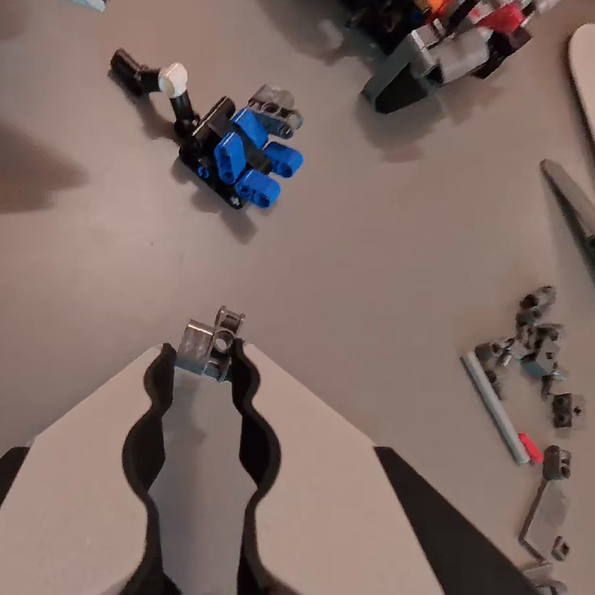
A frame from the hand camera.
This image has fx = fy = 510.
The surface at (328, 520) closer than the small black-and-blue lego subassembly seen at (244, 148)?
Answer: yep
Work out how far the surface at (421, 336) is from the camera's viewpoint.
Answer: 23.6 centimeters
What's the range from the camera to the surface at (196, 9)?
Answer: 23.0 centimeters
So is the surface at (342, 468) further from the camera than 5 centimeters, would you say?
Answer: yep
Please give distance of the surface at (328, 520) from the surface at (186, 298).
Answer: 12.4 centimeters
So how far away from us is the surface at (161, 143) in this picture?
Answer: 20.2 centimeters
